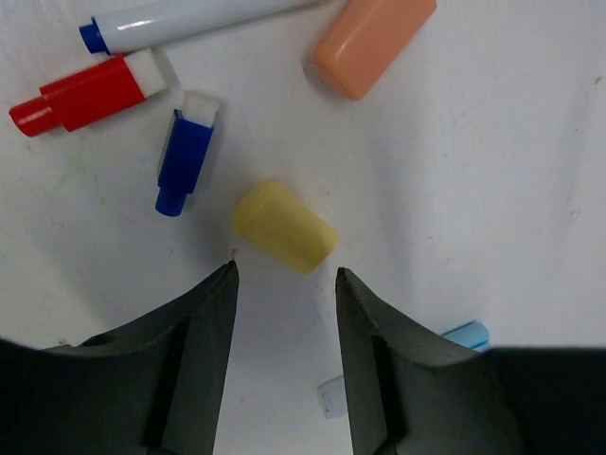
Question: In image terms, is the orange cap at (374, 43) left of the end effector?
Answer: No

Question: In the direction the gripper is pointing, how far off is the yellow pen cap at (285, 227)? (Unit: cm)
Answer: 0.6 cm

Question: Relative to my gripper, is the red cap at (86, 93) on the left or the right?
Answer: Left

Question: How much does the wrist need to advance for the fingertips to be even with the dark blue cap at (185, 156)? (Unit: cm)
Answer: 1.0 cm

Question: Does the hand's line of travel pass the yellow pen cap at (285, 227) at a distance of 4.4 cm or less?
Answer: Yes

